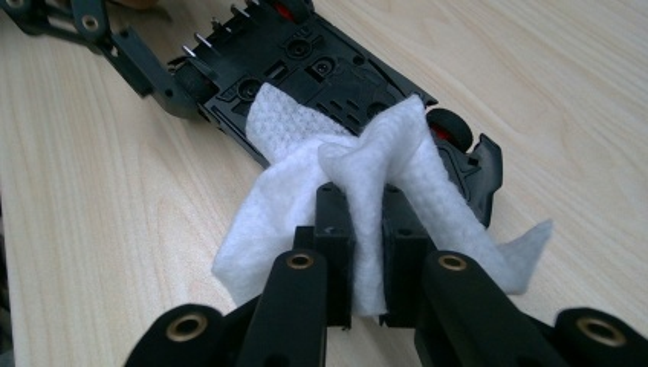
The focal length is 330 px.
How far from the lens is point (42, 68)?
206 mm

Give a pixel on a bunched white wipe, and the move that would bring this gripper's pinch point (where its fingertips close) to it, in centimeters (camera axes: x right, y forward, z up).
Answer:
(283, 121), offset (-2.2, -0.4, 2.7)

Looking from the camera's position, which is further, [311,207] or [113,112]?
[113,112]

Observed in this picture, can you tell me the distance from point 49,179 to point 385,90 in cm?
16.7

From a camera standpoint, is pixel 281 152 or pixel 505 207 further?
pixel 505 207

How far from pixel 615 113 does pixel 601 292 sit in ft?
0.30

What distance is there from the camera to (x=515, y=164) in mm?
150

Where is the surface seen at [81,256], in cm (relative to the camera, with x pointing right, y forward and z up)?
(-10.4, 14.2, -3.1)

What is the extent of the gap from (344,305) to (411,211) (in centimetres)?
2.7

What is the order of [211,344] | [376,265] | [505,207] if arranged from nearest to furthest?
1. [211,344]
2. [376,265]
3. [505,207]

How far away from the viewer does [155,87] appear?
0.447 ft

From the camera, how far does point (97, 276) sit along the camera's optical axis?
0.14 meters

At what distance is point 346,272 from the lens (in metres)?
0.07

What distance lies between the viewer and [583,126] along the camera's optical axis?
0.519 feet

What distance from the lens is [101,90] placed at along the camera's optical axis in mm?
193

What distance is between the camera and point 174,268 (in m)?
0.14

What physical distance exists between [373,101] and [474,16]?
13.5cm

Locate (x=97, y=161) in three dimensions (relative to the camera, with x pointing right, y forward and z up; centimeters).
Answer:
(-11.5, 16.7, 1.1)
